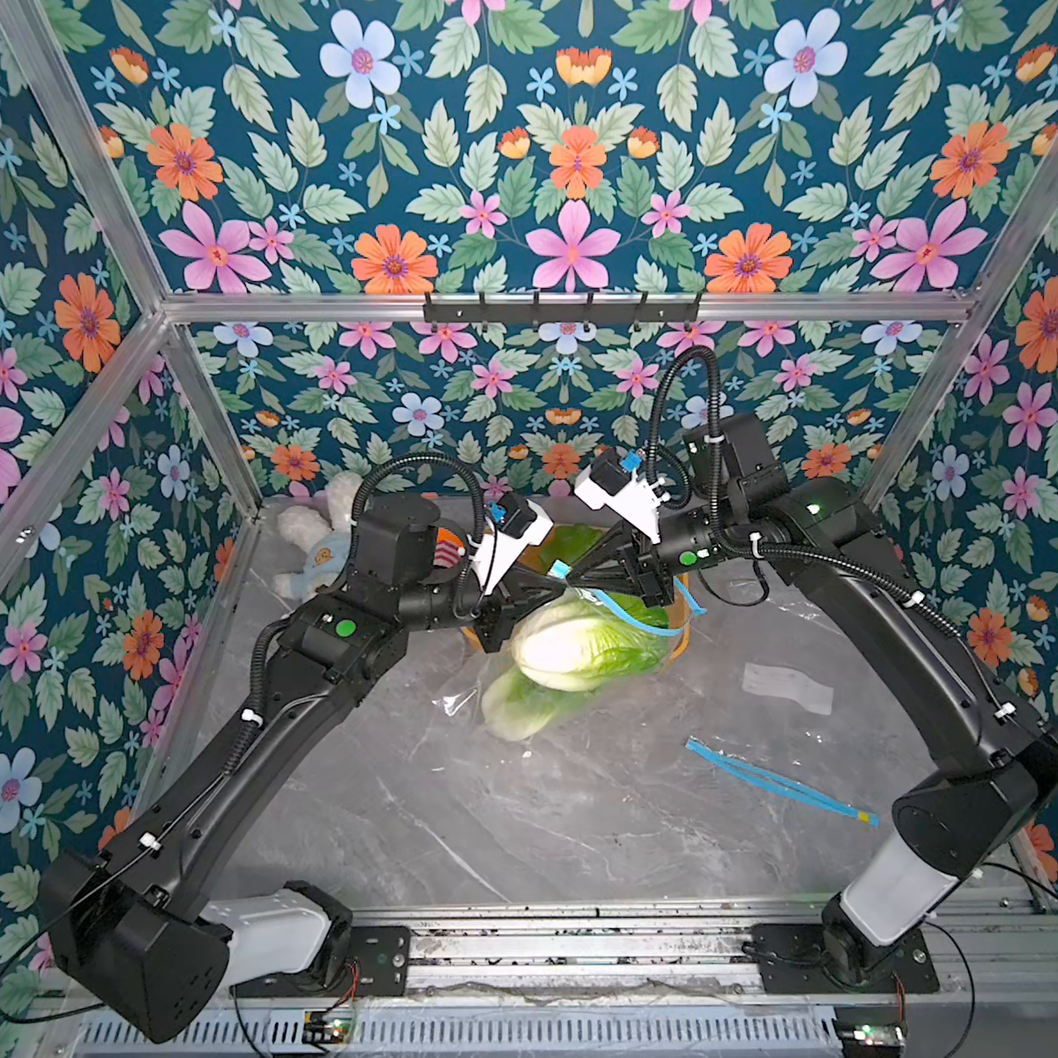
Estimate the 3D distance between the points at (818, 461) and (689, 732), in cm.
59.3
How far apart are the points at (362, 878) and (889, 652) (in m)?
0.67
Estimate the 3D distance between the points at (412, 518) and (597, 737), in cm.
53.1
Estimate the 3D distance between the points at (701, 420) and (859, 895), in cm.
76.3
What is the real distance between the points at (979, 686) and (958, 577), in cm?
68.6
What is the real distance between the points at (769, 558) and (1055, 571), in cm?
59.3
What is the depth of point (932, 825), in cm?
47.6
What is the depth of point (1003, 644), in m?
0.93
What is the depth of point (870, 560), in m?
0.49
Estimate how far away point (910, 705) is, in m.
0.48
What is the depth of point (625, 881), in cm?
81.3
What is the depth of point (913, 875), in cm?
54.7
